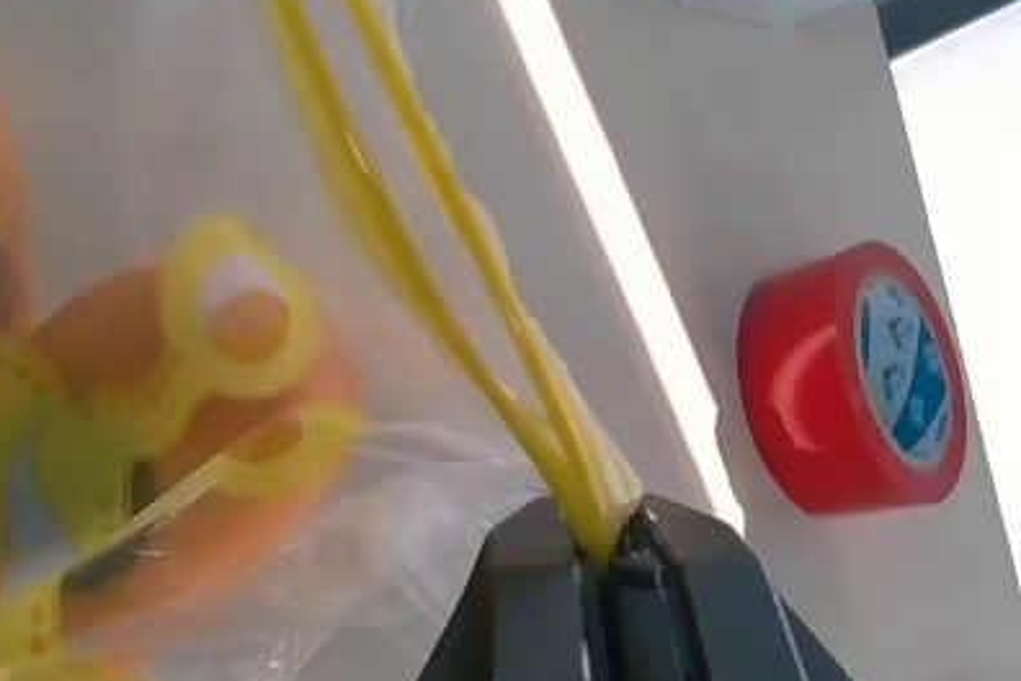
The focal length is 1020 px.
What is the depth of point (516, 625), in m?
0.069
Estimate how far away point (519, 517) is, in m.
0.086
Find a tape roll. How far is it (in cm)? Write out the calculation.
Location: (852, 375)
Edge pixels: (827, 259), (877, 509)
Apparent size = sqrt((877 - 827)**2 + (509 - 259)**2) = 255 px
Real size ~ 10.5 cm
Depth = focal length * real size / apparent size = 1020 * 10.5 / 255 = 42.0 cm
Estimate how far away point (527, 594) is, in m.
0.072
